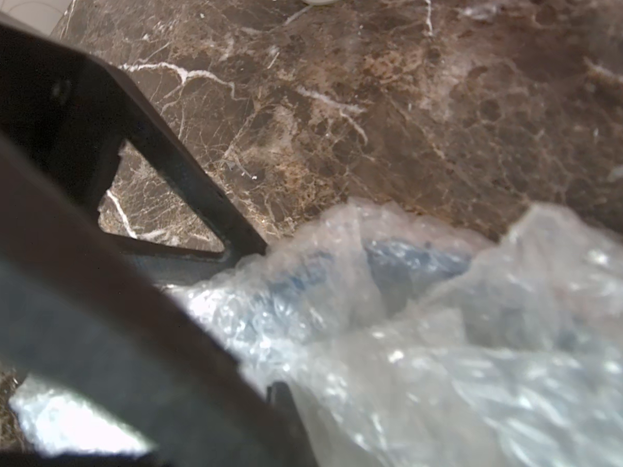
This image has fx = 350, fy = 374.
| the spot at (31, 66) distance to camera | 7 centimetres |
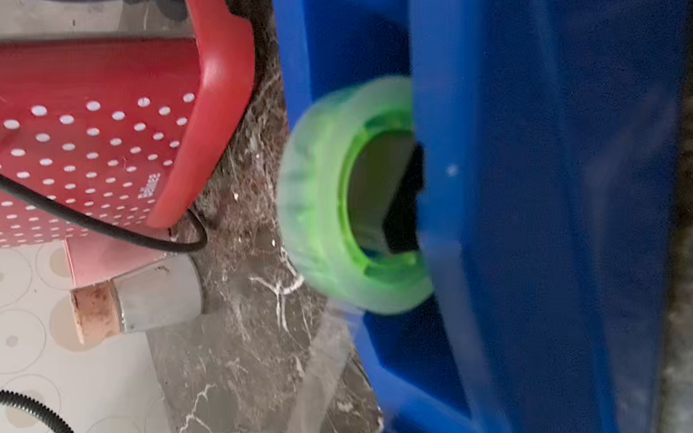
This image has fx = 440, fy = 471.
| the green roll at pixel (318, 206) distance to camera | 9 centimetres |
